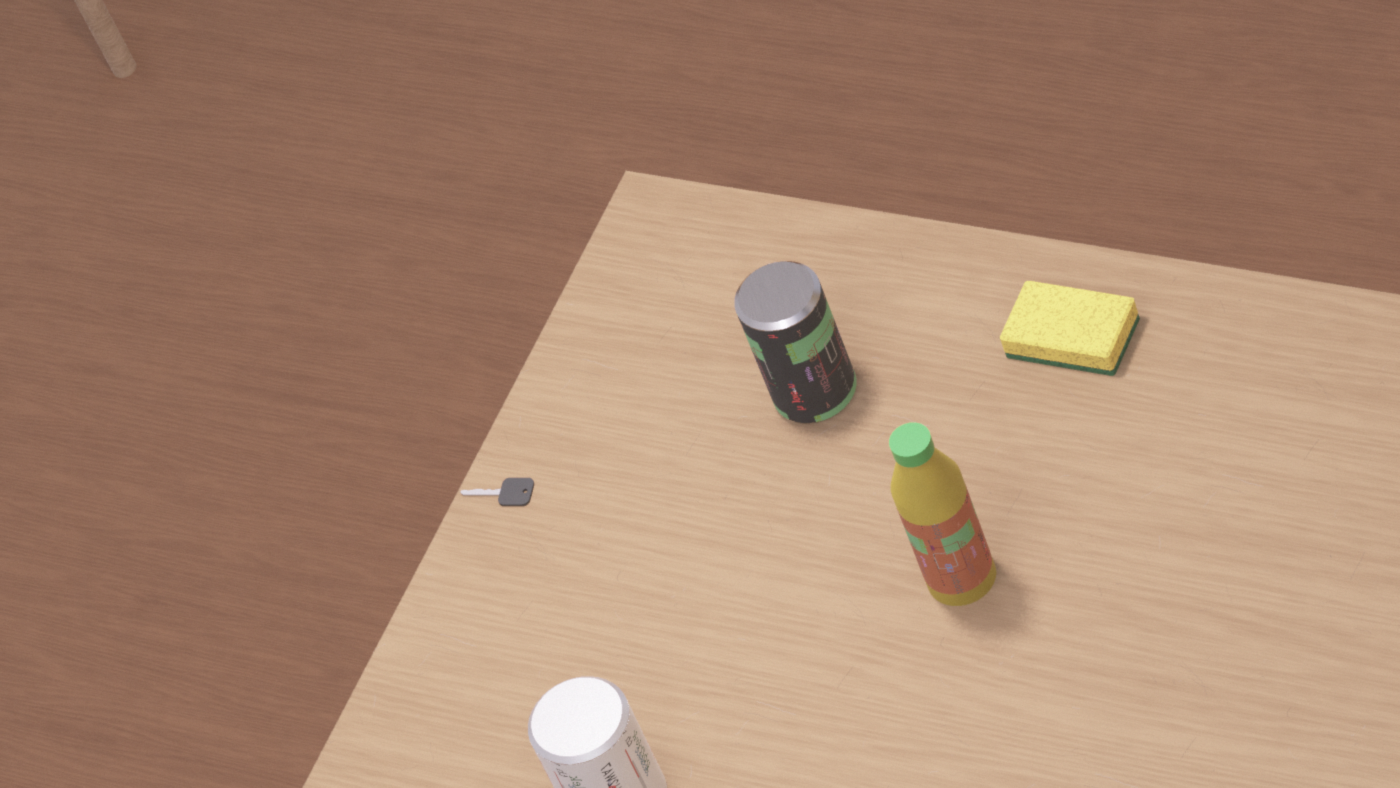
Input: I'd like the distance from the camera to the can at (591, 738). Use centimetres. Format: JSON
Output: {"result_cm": 329}
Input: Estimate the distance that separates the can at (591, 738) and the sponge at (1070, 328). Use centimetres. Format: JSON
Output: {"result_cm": 51}
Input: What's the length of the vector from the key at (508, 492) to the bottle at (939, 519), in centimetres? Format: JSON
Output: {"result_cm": 41}
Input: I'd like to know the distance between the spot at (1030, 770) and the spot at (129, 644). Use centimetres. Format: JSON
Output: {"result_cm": 174}
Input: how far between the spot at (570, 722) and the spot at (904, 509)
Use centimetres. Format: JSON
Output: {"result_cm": 28}
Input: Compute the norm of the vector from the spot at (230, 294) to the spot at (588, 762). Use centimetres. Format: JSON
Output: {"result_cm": 191}
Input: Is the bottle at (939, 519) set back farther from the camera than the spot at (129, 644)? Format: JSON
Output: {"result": false}
